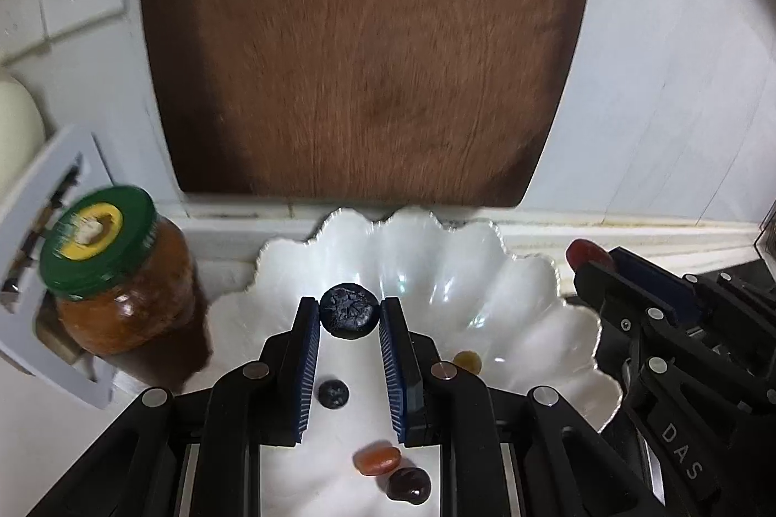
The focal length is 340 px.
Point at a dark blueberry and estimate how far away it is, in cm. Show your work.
Location: (349, 311)
Opposite edges: (350, 283), (350, 340)
Apparent size = 340 − 283 = 57 px
Physical size ≈ 2.1 cm
Distance from the camera = focal length × physical size ÷ apparent size = 340 × 2.1 ÷ 57 = 12.5 cm
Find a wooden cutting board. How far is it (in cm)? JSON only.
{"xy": [364, 23], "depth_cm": 16.1}
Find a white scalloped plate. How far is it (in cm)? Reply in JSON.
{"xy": [463, 265], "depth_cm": 27.8}
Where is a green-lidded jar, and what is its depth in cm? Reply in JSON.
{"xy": [122, 276], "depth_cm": 14.0}
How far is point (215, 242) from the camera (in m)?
0.304
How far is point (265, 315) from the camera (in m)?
0.230
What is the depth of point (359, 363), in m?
0.245
